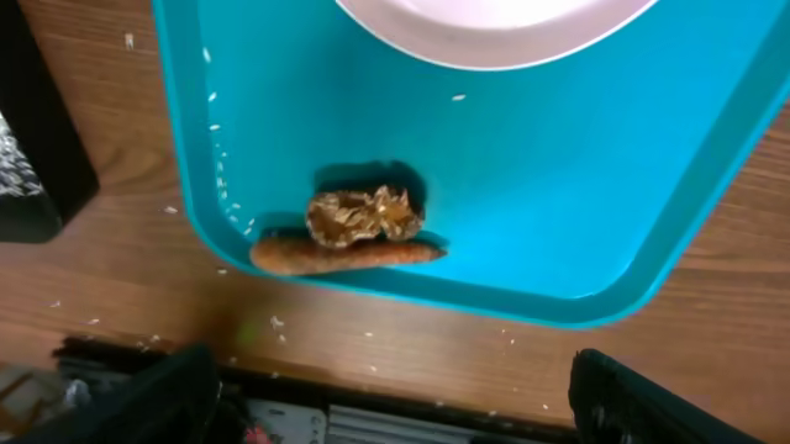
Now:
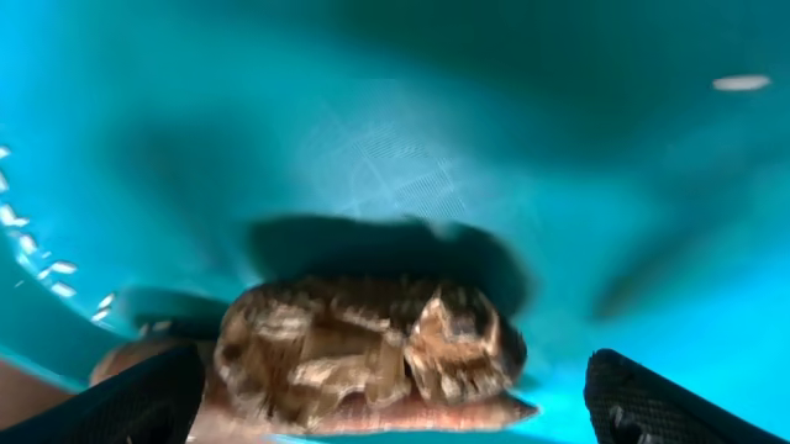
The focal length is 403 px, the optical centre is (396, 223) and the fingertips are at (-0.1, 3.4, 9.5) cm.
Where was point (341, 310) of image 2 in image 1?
[349, 192]
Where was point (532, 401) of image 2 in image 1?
[444, 249]
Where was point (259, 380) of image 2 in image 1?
[321, 226]
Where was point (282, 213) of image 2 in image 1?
[324, 164]
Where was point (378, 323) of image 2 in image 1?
[362, 195]
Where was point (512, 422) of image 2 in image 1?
[435, 258]
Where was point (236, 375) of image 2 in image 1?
[312, 224]
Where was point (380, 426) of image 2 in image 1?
[372, 257]
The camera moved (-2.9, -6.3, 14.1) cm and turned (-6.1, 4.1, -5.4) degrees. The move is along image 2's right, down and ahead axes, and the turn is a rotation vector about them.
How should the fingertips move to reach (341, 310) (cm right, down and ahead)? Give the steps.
In image 1: (349, 192)
Lens distortion: small
Corrected for the turn = (349, 192) rotated by (6.1, -4.1, 5.4) degrees = (324, 142)
Disparity in y = 142 - 310 = -168 px
Pixels from centre = 142 - 223 = -81 px
Depth = (focal length × move down - pixels from centre × move ahead) / disparity = (403 × (-6.3) - (-81) × 14.1) / (-168) = (-2538.9 - (-1142.1)) / (-168) = -1396.8 / (-168) = 8.3 cm
Right of the camera = (x - centre x) × depth / focal length = (341 - 396) × 8.3 / 403 = -1.1 cm
Down from the camera = (y - centre y) × depth / focal length = (310 - 223) × 8.3 / 403 = 1.8 cm
From the fingertips = (right, down, depth) - fingertips = (-1.1, 1.8, 8.3) - (-0.1, 3.4, 9.5) = (-1.0, -1.6, -1.2) cm
Would closing now pinch that exact spot? no
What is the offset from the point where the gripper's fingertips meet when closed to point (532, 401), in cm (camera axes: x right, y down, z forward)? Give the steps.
In image 1: (444, 249)
Lens distortion: small
Corrected for the turn = (444, 249) rotated by (6.1, -4.1, 5.4) degrees = (414, 209)
Disparity in y = 209 - 401 = -192 px
Pixels from centre = 209 - 223 = -14 px
Depth = (focal length × move down - pixels from centre × move ahead) / disparity = (403 × (-6.3) - (-14) × 14.1) / (-192) = (-2538.9 - (-197.4)) / (-192) = -2341.5 / (-192) = 12.2 cm
Right of the camera = (x - centre x) × depth / focal length = (532 - 396) × 12.2 / 403 = 4.1 cm
Down from the camera = (y - centre y) × depth / focal length = (401 - 223) × 12.2 / 403 = 5.4 cm
From the fingertips = (right, down, depth) - fingertips = (4.1, 5.4, 12.2) - (-0.1, 3.4, 9.5) = (4.2, 2.0, 2.7) cm
Would closing now pinch that exact spot? no
